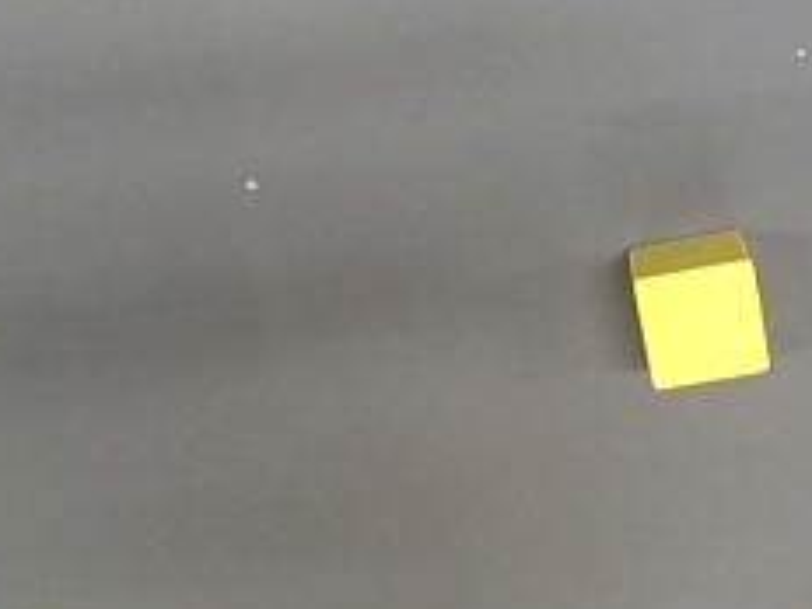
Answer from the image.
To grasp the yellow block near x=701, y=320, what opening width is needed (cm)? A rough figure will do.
Maybe 5 cm.
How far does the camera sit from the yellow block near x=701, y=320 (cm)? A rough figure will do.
The depth is 56 cm.
